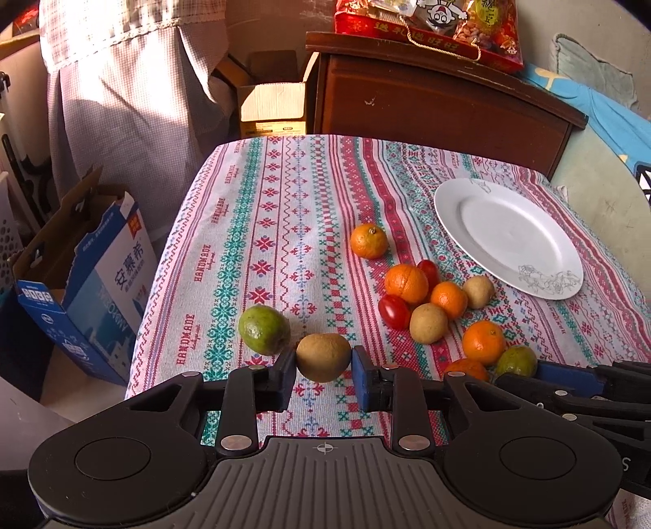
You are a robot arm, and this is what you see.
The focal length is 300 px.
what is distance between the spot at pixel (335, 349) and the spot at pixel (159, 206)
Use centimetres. Best guess: 50.8 cm.
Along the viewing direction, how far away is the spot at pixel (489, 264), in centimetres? I'd say 25.1 cm.
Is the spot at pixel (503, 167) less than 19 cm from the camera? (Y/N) N.
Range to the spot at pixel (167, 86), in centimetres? About 35.7 cm from the camera.
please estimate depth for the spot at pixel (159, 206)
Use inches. Roughly 19.6 in.
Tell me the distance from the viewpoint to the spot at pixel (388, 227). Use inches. 11.3 in.
